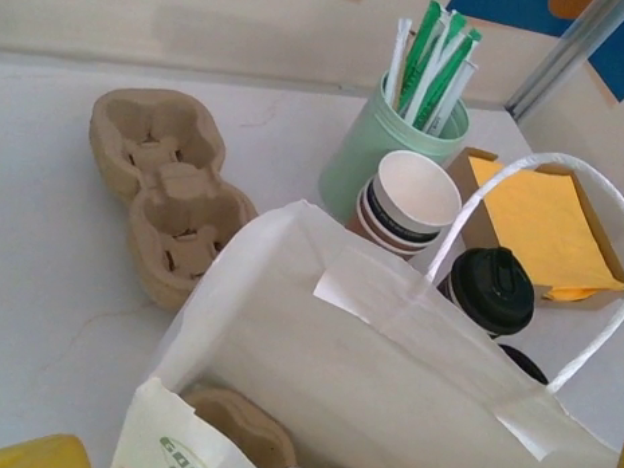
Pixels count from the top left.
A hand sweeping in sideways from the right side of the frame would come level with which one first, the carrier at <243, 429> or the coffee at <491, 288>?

the coffee

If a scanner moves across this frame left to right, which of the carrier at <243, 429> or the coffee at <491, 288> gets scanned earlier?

the carrier

